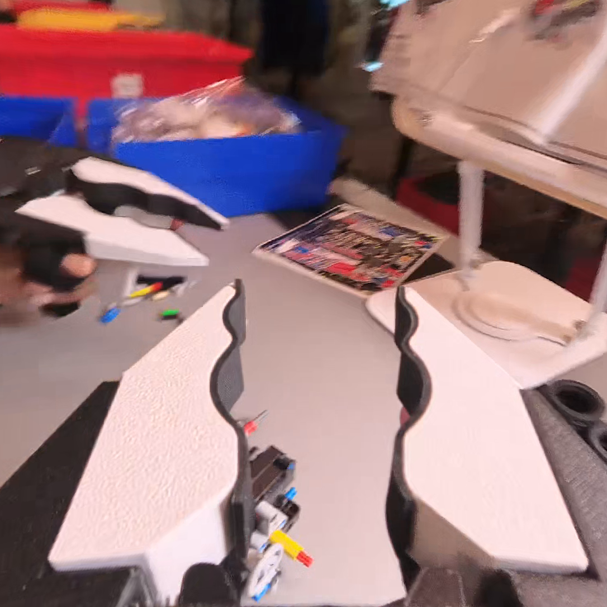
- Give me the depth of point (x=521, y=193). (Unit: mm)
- Its depth is about 2984 millimetres.
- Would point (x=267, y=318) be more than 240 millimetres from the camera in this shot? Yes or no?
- Yes
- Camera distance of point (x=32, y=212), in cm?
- About 26.0 centimetres.
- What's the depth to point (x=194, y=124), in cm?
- 55.4 centimetres or so.
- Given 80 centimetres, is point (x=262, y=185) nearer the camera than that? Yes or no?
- Yes
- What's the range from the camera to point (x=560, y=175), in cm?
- About 29.0 centimetres from the camera.
